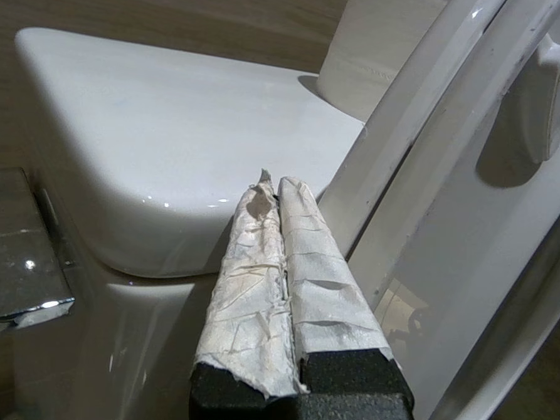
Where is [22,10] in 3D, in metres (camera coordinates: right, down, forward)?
(-0.186, -0.145, 0.272)

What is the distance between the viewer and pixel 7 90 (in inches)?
11.60

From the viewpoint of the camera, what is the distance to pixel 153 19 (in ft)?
1.099

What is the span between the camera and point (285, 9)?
0.411m

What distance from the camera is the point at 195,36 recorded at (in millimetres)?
369

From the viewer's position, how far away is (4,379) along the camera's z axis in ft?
1.545

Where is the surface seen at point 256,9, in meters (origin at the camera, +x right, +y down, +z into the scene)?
(-0.024, -0.194, 0.391)

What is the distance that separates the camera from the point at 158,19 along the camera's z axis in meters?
0.339

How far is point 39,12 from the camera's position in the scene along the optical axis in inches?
11.01

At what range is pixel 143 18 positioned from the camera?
1.085 feet

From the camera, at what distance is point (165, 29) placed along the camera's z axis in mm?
347
